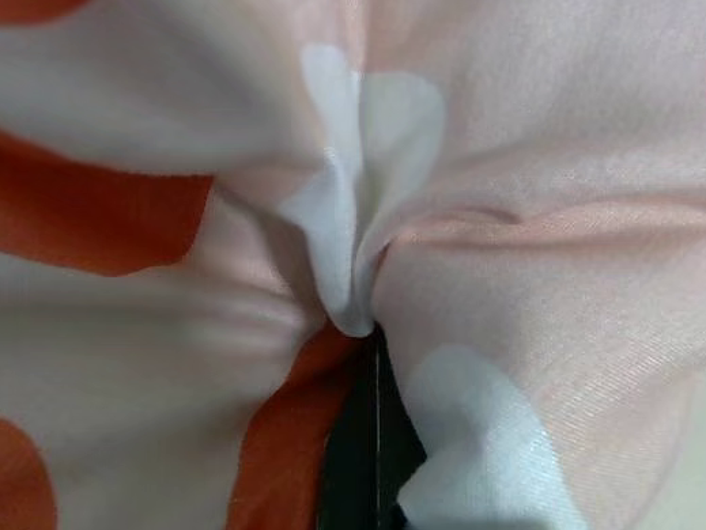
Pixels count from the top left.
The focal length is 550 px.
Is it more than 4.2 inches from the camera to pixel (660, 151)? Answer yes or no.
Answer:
no
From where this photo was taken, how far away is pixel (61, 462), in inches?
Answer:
3.2
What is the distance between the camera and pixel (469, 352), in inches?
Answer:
2.5
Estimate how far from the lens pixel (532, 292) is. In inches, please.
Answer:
2.5
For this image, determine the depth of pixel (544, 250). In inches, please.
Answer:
2.6
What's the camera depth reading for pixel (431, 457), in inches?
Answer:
2.6
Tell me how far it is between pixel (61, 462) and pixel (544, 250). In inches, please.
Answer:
2.9
